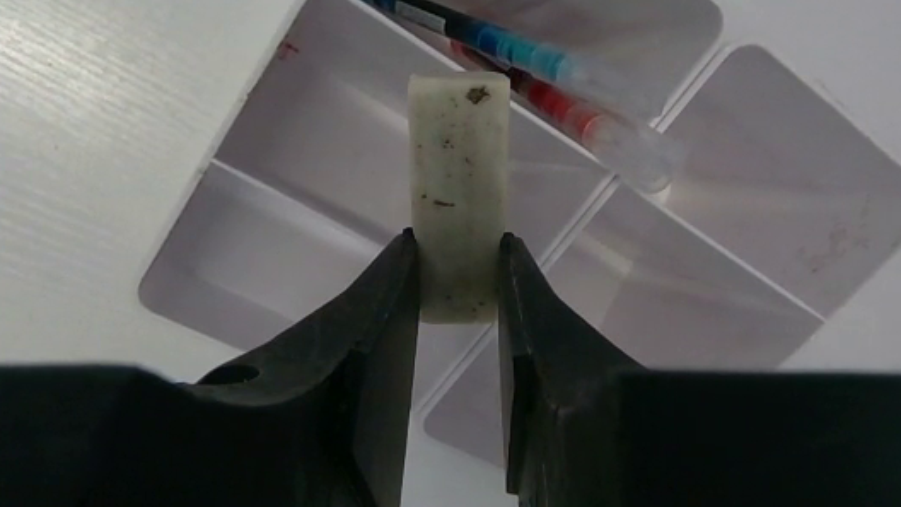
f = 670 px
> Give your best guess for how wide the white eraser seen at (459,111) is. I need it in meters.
My estimate is 0.019 m.
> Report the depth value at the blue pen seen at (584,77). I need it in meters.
0.187 m or so.
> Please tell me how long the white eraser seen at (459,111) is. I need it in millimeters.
Approximately 54 mm.
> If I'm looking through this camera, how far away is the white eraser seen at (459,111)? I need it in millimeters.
Roughly 133 mm.
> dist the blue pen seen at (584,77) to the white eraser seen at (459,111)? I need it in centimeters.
It comes to 6.4 cm.
